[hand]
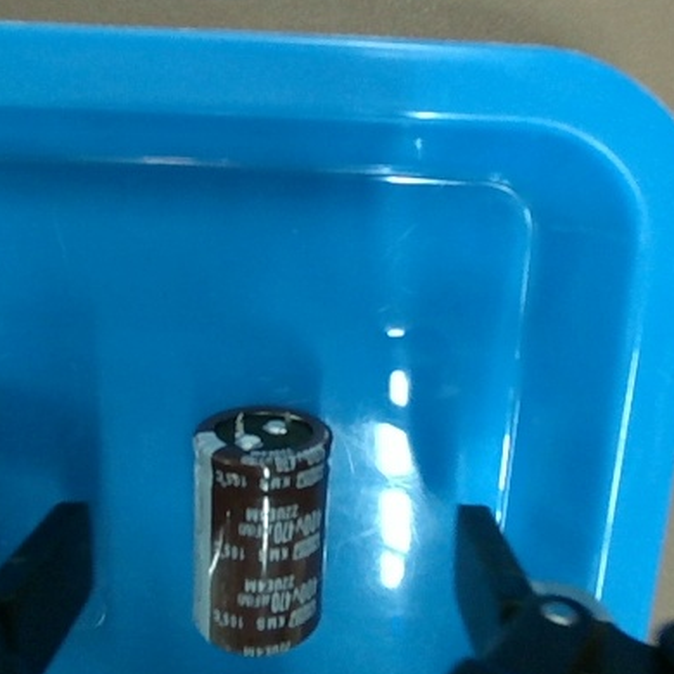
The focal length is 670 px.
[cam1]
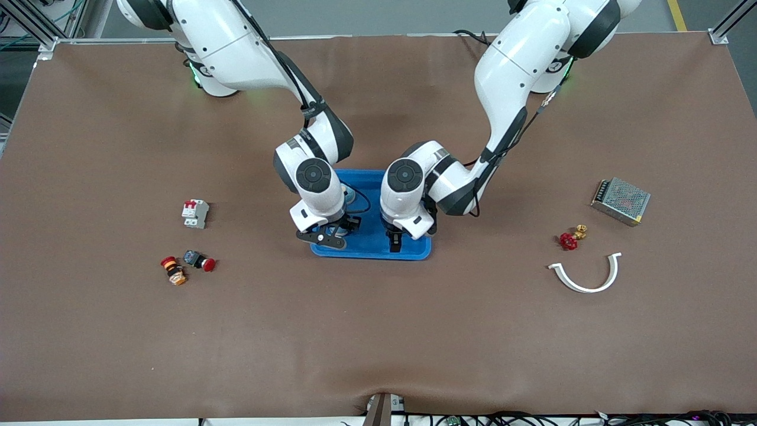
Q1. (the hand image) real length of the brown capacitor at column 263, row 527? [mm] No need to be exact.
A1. 53

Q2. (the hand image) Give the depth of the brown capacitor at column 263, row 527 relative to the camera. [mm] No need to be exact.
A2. 135

